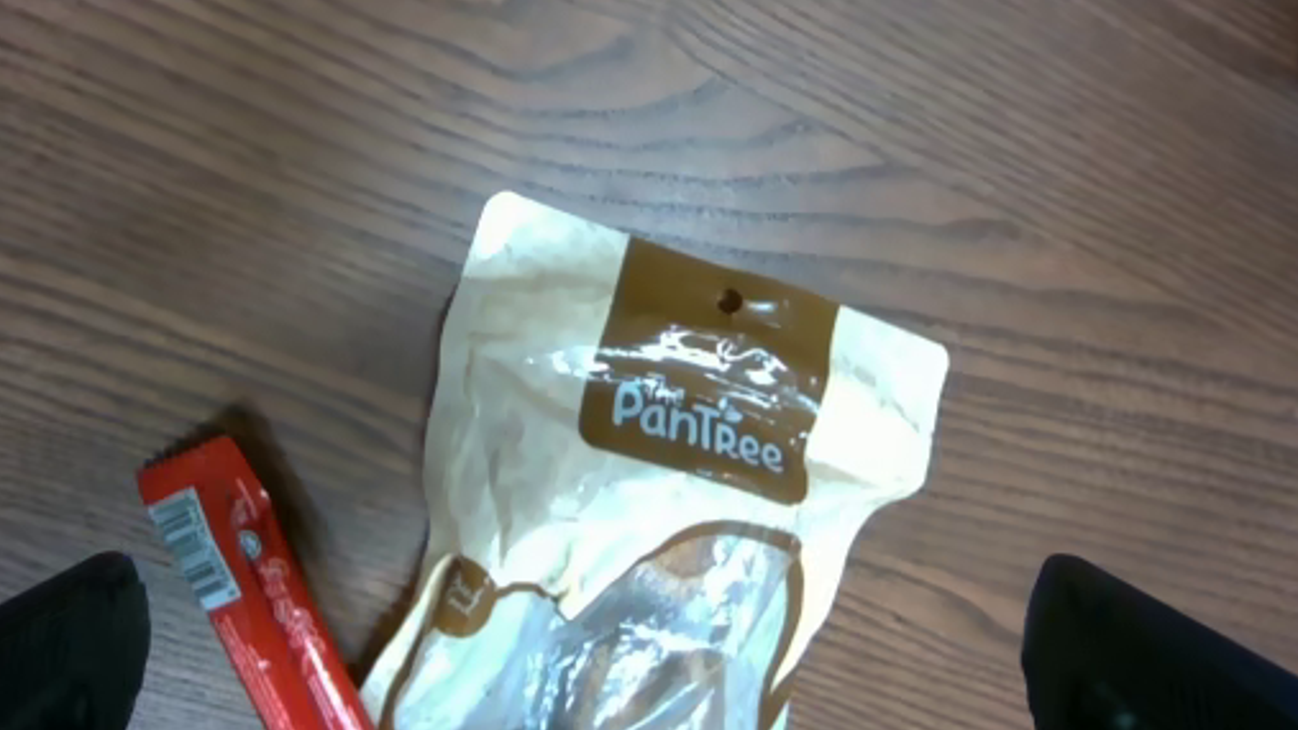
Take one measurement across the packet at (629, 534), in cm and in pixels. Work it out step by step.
Actual size ≈ 13.5 cm
Edges: (427, 468), (830, 601)
Size in the image = √((830 − 427)² + (601 − 468)²) = 424 px
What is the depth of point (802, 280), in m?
0.264
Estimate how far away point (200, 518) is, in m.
0.221
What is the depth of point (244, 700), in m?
0.240
